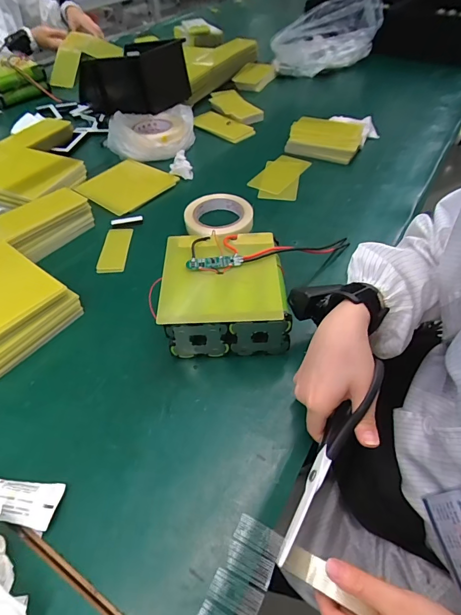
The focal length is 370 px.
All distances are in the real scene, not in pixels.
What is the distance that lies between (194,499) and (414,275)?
0.30m

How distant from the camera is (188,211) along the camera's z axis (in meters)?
0.61

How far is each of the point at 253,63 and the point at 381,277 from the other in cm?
93.6

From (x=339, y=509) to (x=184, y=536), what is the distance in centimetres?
25.9

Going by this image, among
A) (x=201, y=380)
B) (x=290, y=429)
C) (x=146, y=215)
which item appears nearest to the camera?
(x=290, y=429)

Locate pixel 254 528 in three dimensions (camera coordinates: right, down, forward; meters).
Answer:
(0.021, 0.190, 0.322)

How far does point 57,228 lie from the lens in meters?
0.58

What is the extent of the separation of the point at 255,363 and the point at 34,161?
1.966ft

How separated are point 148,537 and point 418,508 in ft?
0.90

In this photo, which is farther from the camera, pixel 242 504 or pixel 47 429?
pixel 47 429

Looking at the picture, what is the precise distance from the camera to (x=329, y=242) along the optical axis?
0.58 m

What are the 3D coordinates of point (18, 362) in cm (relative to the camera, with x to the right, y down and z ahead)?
(-25.0, 6.5, 44.2)

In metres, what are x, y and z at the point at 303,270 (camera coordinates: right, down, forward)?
(0.105, -0.054, 0.540)

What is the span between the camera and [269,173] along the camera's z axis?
2.340 ft

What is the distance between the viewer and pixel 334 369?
1.103ft

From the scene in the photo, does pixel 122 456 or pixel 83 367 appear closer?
pixel 122 456

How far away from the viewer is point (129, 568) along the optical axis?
1.000 feet

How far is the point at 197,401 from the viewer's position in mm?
408

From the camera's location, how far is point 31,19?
4.002ft

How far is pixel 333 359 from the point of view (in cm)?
33.8

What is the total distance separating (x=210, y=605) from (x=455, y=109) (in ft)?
3.39

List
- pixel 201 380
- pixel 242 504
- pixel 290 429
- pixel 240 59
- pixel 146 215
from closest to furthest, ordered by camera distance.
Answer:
pixel 242 504
pixel 290 429
pixel 201 380
pixel 146 215
pixel 240 59

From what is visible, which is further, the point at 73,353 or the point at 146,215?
the point at 146,215
